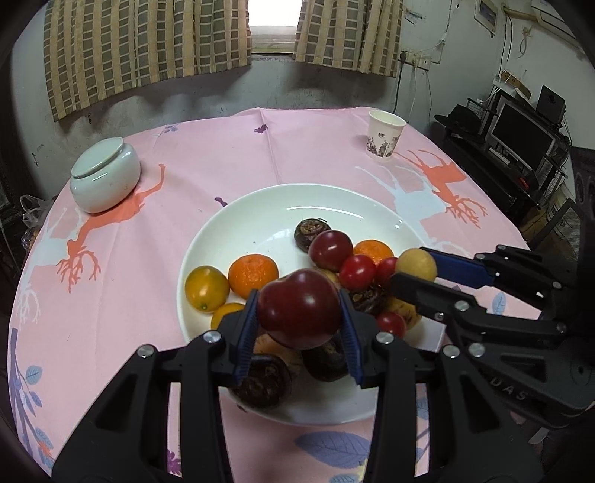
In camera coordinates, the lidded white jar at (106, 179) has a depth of nine inches.
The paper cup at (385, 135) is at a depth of fourteen inches.
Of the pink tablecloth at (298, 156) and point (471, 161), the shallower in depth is the pink tablecloth at (298, 156).
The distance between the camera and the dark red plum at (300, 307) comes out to four inches.
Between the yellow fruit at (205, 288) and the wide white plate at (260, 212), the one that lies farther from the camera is the wide white plate.
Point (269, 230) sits ten inches from the camera.
